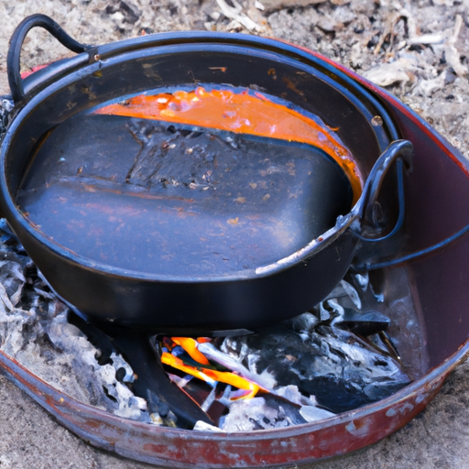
(1) How far off is the metal handle loop at [376, 182] from whoever took this picture?
Solution: 61.5 centimeters
